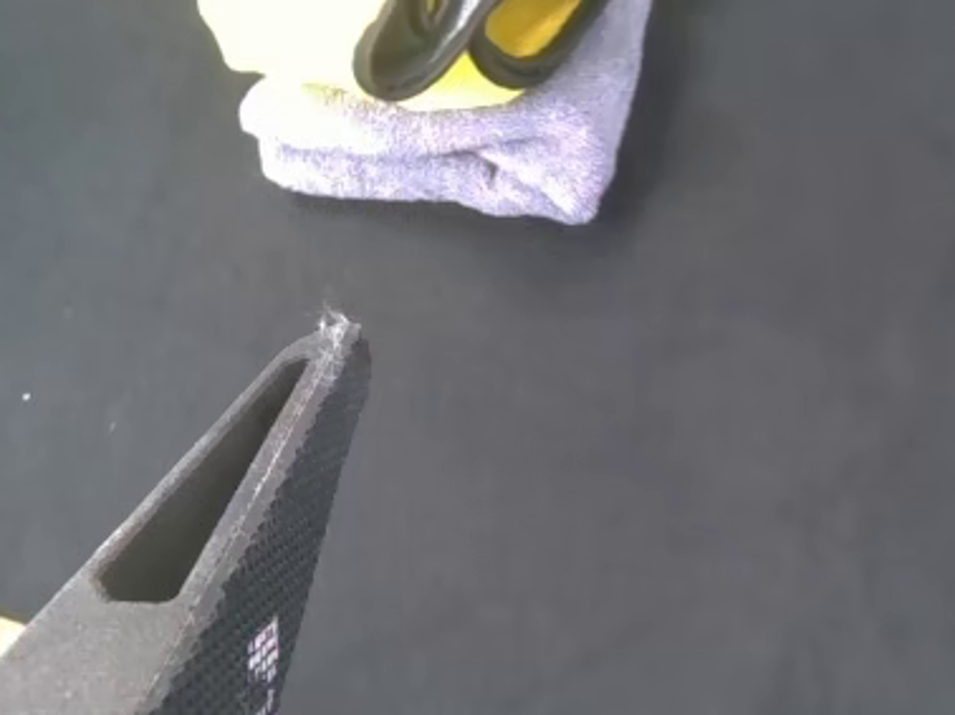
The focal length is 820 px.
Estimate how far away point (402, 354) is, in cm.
37.0
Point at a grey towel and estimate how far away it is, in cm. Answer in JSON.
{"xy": [516, 160], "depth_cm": 33.7}
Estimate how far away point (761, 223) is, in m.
0.371
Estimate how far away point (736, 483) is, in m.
0.352
